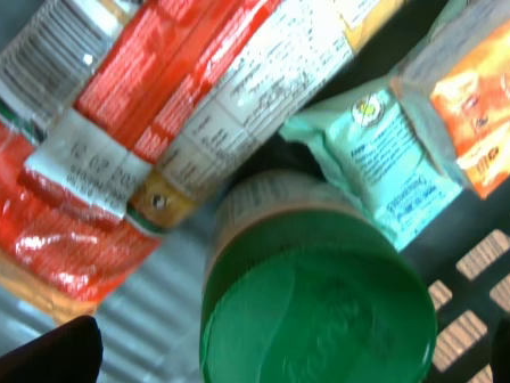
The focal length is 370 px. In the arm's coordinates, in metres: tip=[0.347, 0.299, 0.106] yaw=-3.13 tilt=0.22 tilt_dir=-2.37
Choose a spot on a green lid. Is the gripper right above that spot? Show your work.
Green lid: pixel (318, 320)
Going straight down, the gripper lands at: (284, 327)
Error right in the image: about 0.010 m
Error up in the image: about 0.001 m
Image right, in the arm's axes = (cos(yaw), sin(yaw)) = (cos(-3.13), sin(-3.13)) = (-1.000, -0.012)
Image up, in the arm's axes = (-sin(yaw), cos(yaw)) = (0.012, -1.000)
Move = error right * image right + error up * image up = 0.010 * (-1.000, -0.012) + 0.001 * (0.012, -1.000) = (-0.010, -0.001) m
New position = tip + move = (0.347, 0.299) + (-0.010, -0.001) = (0.337, 0.298) m
Distance to move = sqrt((-0.010)^2 + (-0.001)^2) = 0.010 m
Lined up (within 0.02 m)? 0.010 < 0.02, so yes
